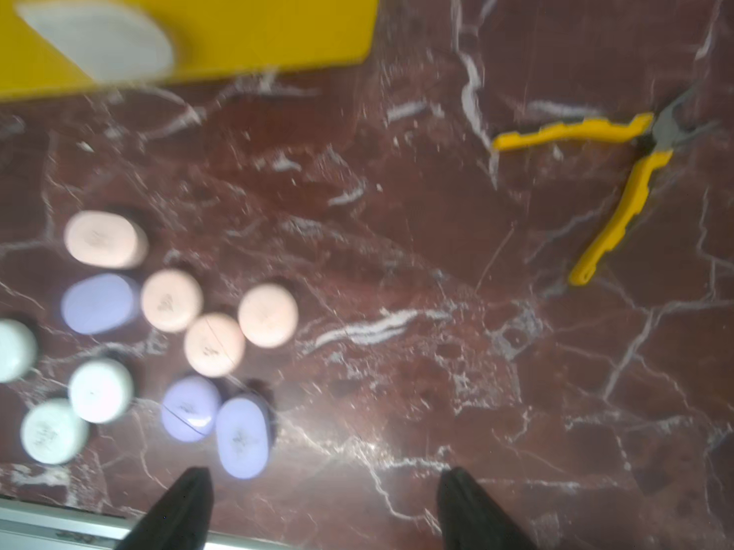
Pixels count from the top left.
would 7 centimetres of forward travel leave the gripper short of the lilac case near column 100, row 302 Yes
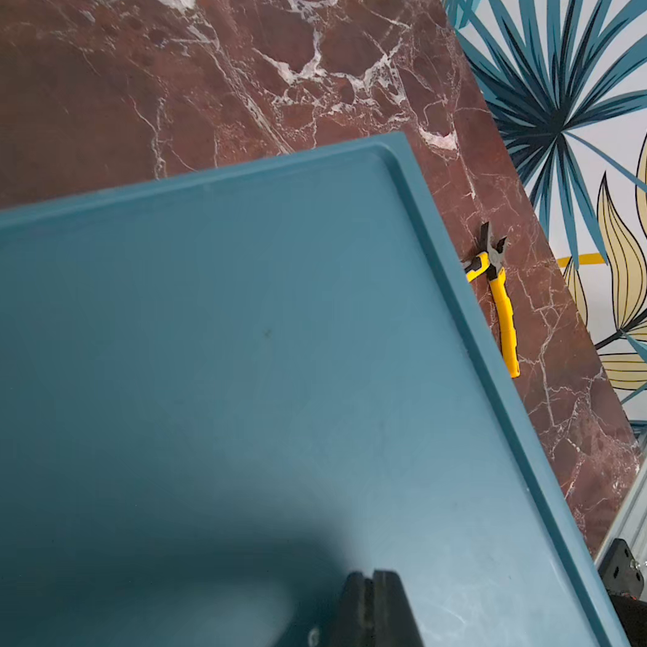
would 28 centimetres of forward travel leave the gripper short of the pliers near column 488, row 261 Yes
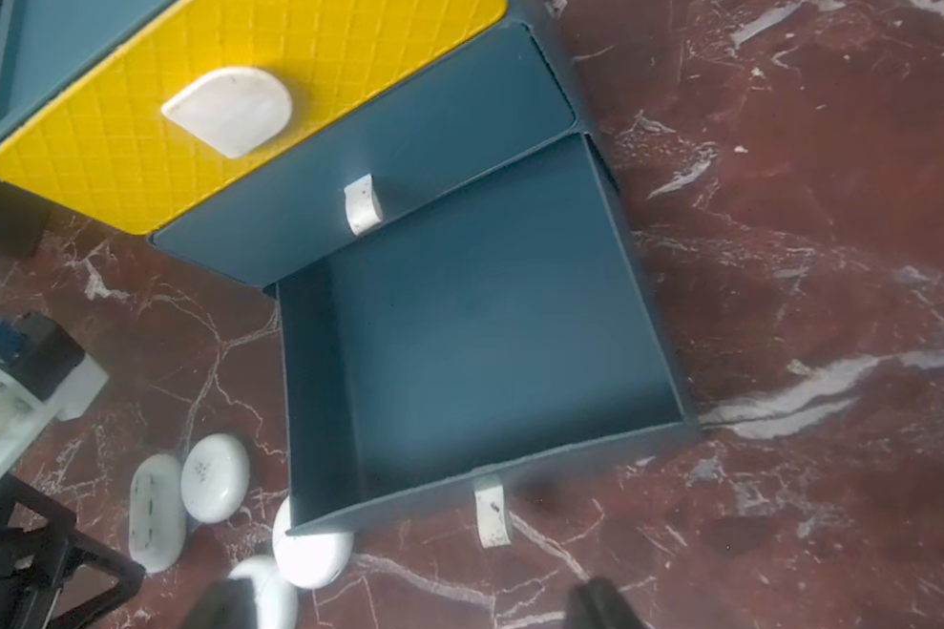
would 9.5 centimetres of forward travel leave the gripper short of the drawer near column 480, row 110 Yes
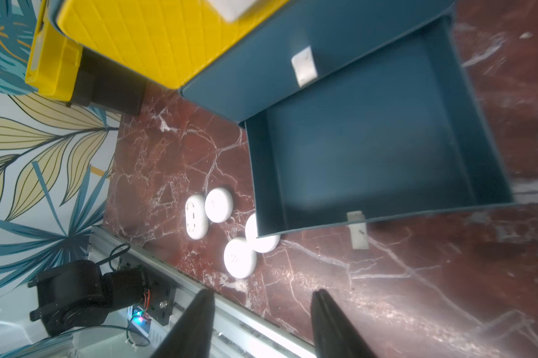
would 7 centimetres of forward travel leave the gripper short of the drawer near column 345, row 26 Yes
